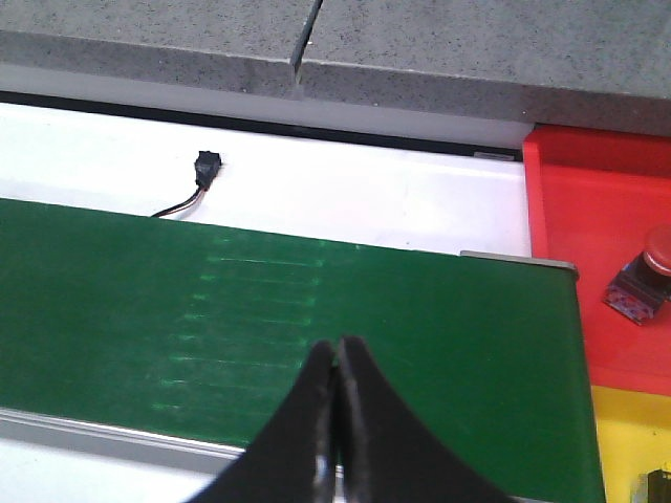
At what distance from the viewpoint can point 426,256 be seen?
0.356 meters

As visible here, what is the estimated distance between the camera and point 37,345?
31.7 centimetres

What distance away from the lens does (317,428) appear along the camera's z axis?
7.8 cm

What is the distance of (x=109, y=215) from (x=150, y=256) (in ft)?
0.166

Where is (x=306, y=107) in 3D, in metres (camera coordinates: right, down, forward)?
(-0.025, -0.130, 0.507)

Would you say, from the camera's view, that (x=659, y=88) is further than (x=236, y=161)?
No

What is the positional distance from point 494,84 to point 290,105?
0.191 meters

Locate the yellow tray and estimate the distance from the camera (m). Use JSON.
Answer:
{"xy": [629, 439], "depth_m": 0.350}

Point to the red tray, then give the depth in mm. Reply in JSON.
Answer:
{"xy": [599, 241], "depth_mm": 452}

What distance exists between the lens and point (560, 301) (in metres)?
0.336

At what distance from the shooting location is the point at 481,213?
47.0 centimetres

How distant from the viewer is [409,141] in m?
0.528

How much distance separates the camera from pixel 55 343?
0.318m

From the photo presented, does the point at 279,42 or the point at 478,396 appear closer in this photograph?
the point at 478,396

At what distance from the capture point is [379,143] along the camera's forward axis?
529mm

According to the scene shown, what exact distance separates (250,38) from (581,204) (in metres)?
0.339

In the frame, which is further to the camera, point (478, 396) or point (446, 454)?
point (478, 396)

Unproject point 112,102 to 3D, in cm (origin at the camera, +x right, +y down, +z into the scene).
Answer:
(-23.2, -14.5, 55.1)

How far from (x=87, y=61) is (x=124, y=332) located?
0.299 m
